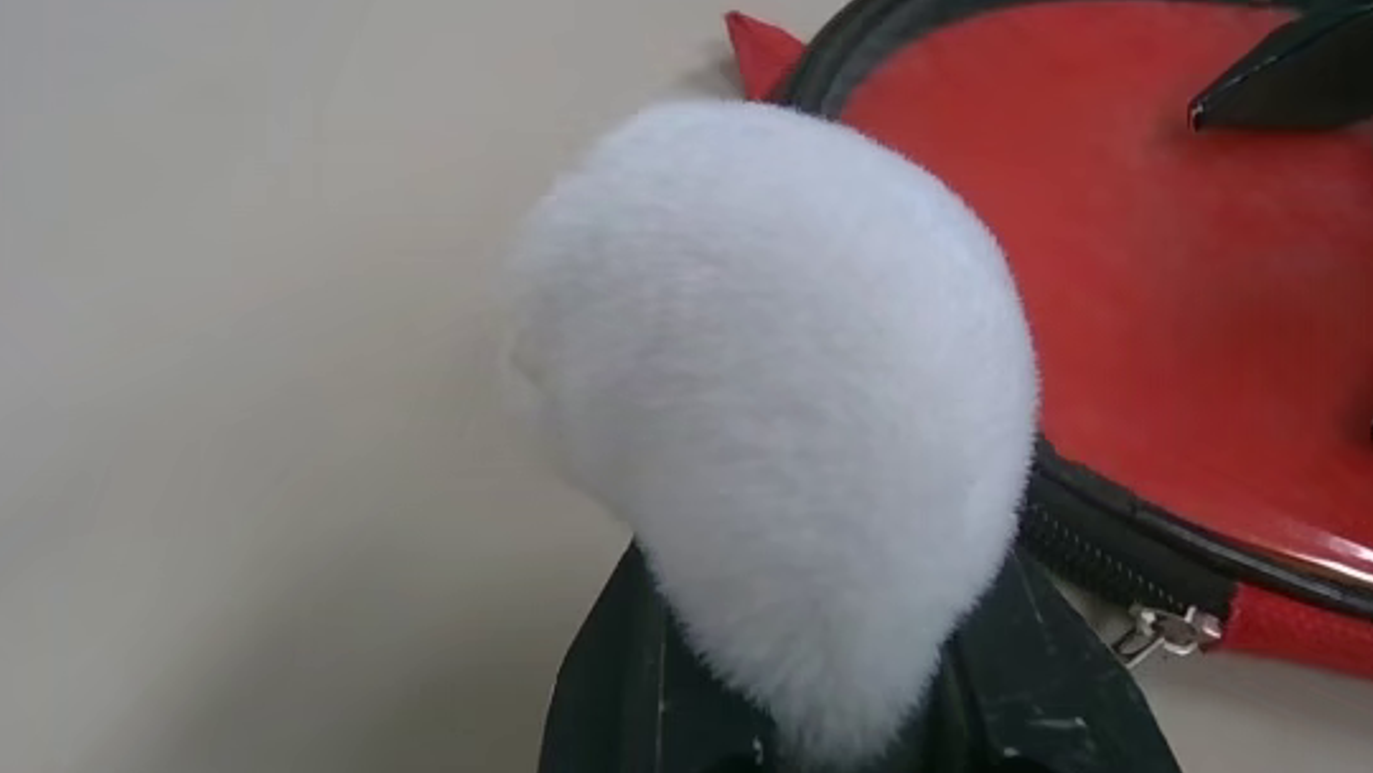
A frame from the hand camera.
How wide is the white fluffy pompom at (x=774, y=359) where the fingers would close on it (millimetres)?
31 mm
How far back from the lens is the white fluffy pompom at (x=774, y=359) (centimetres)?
6.1 cm
